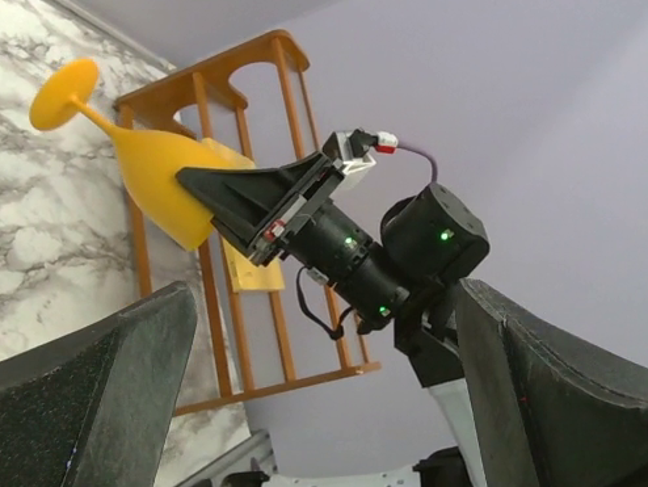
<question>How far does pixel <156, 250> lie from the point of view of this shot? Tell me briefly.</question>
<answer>It's roughly 81.7 centimetres from the lens.</answer>
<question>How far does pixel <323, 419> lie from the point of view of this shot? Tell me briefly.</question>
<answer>About 92.4 centimetres from the camera.</answer>
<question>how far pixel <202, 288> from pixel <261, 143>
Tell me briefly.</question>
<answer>The distance is about 30.3 centimetres.</answer>
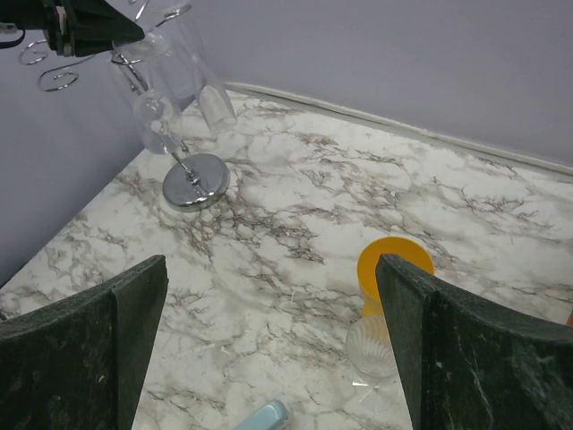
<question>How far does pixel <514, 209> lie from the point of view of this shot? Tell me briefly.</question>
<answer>It's roughly 57.8 centimetres from the lens.</answer>
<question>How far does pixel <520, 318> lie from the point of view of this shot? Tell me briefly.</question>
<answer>About 8.0 centimetres from the camera.</answer>
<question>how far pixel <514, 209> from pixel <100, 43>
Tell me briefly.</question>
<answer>The distance is about 64.8 centimetres.</answer>
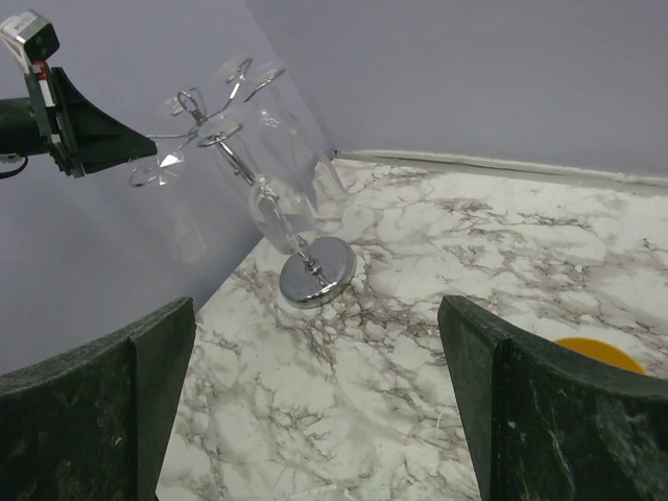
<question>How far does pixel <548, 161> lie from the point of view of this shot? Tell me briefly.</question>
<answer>It's roughly 65.6 centimetres from the lens.</answer>
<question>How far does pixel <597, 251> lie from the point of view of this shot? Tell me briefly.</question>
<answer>About 52.1 centimetres from the camera.</answer>
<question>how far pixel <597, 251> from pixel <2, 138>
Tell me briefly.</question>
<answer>The distance is about 67.8 centimetres.</answer>
